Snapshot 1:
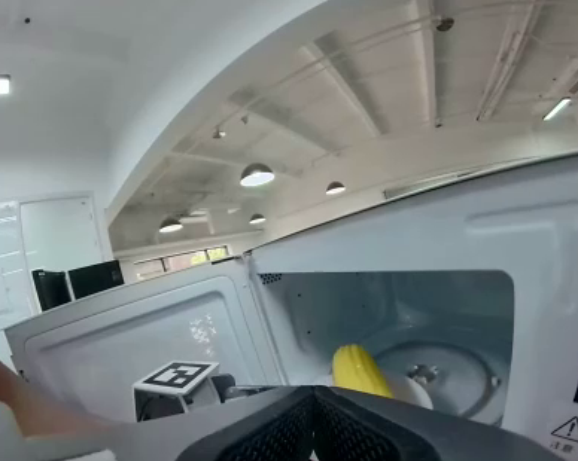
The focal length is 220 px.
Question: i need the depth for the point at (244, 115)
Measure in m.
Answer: 3.49

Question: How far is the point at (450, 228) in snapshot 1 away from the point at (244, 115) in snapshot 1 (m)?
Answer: 3.95

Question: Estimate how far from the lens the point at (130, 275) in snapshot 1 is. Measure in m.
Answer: 5.09

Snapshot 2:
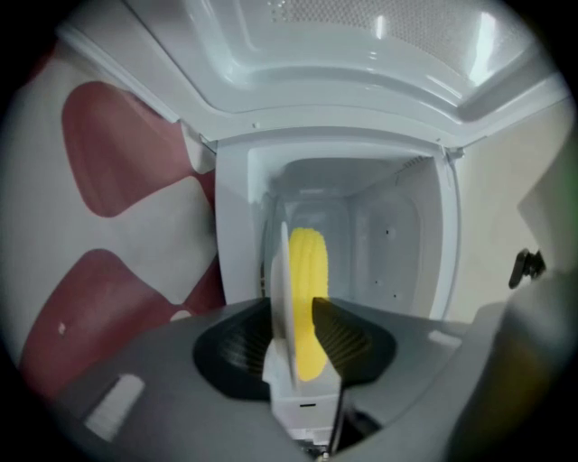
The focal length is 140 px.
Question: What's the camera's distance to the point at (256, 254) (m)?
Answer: 0.11

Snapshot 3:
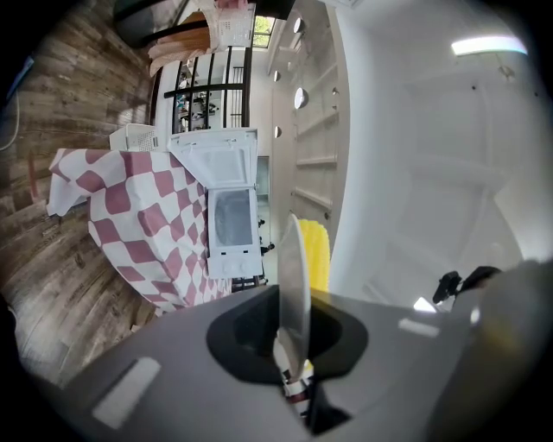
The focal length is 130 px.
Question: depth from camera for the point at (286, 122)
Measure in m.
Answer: 4.77

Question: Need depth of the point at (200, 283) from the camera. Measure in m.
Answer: 0.44

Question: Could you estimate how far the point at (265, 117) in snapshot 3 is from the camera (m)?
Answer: 4.54

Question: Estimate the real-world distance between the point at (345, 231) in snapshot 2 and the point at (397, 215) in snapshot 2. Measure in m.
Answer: 0.19

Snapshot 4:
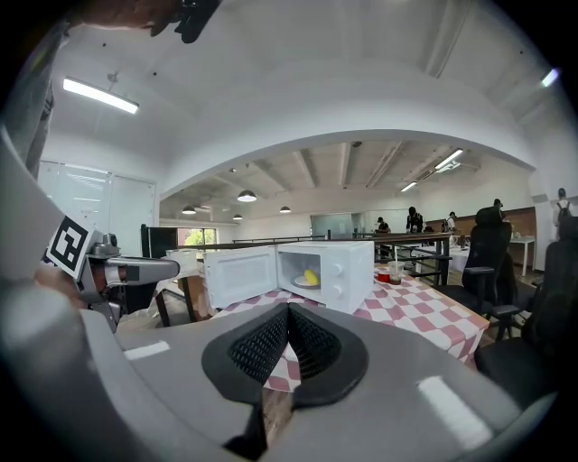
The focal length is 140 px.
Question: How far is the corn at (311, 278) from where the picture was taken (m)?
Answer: 0.66

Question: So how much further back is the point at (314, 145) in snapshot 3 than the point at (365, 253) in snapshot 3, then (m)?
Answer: 2.08

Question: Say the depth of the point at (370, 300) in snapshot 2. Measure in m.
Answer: 0.26

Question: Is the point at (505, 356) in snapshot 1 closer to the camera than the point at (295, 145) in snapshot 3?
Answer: yes

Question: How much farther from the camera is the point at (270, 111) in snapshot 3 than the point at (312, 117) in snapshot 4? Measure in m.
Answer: 3.10

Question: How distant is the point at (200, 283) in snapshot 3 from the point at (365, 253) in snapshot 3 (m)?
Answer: 2.69

